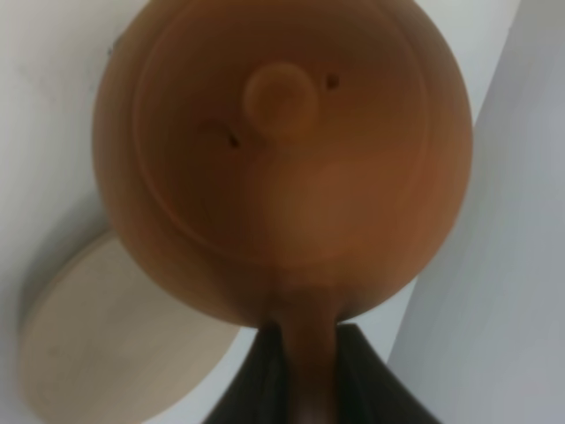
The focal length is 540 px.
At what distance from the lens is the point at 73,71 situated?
0.593ft

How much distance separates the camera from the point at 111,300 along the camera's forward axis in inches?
8.39

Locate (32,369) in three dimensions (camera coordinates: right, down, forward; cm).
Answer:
(-9.4, 5.8, 20.2)

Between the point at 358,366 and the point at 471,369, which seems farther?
the point at 471,369

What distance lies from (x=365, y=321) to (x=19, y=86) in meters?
0.280

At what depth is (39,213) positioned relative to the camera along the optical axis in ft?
0.636

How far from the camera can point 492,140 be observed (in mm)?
392

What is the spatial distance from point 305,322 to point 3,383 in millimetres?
162

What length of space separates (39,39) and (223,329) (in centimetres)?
15.6

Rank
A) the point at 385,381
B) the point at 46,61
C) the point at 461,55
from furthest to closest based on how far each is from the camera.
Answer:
1. the point at 461,55
2. the point at 46,61
3. the point at 385,381

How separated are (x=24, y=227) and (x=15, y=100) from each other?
4.6 cm

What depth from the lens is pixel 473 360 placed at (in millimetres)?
447

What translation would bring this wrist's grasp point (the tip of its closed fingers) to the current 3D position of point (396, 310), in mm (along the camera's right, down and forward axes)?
(82, 43, 286)

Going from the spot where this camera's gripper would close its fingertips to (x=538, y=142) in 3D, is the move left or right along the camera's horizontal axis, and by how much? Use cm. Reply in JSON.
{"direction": "right", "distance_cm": 17.8}

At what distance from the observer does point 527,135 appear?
390 millimetres

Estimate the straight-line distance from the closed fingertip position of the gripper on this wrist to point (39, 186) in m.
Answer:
0.119

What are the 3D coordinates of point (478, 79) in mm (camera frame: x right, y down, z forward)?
(120, -83, 335)

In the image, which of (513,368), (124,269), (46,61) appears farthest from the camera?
(513,368)

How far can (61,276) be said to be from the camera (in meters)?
0.200

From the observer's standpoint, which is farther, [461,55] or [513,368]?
[513,368]

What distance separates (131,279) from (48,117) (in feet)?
0.231

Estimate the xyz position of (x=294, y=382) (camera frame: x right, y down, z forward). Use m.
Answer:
(0.002, 0.031, 0.101)

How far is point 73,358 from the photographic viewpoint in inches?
8.38

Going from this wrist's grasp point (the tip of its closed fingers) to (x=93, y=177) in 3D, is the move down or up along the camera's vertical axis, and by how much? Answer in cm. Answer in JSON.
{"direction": "up", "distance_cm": 4.3}

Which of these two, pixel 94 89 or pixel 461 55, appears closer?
pixel 94 89

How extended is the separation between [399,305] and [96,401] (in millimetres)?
241

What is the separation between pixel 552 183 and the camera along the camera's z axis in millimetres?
380
